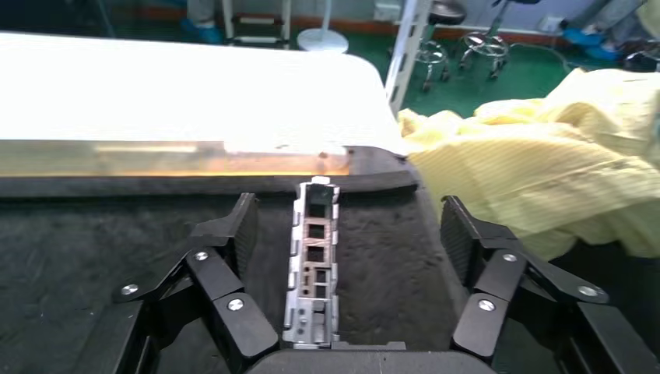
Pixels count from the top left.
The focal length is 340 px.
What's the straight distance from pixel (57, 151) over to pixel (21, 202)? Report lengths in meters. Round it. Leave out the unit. 0.06
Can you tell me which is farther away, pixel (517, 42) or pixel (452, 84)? pixel (517, 42)
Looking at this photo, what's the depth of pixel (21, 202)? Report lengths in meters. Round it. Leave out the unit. 0.26
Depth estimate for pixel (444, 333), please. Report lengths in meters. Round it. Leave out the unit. 0.24
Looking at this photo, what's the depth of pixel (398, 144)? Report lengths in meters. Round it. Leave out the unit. 0.39
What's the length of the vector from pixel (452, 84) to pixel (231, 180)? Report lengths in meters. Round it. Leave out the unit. 2.16
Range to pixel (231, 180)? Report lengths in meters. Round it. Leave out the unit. 0.29
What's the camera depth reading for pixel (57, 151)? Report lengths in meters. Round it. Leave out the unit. 0.30
